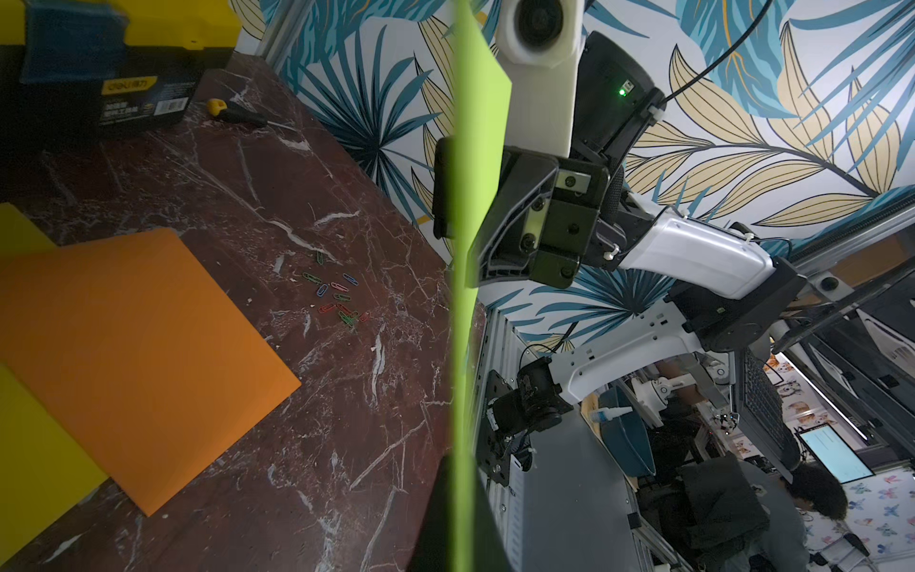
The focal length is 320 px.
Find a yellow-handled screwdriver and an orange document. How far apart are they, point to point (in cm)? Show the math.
Yellow-handled screwdriver: pixel (227, 112), depth ≈ 47.1 cm
Orange document: pixel (135, 350), depth ≈ 27.0 cm
Difference across the image ≈ 29.7 cm
Depth difference = 47.1 - 27.0 = 20.1 cm
Distance = √(difference across the image² + depth difference²) = √(29.7² + 20.1²) = 35.9 cm
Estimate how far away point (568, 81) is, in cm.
15.8
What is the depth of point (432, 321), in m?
0.61
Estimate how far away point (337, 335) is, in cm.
43.3
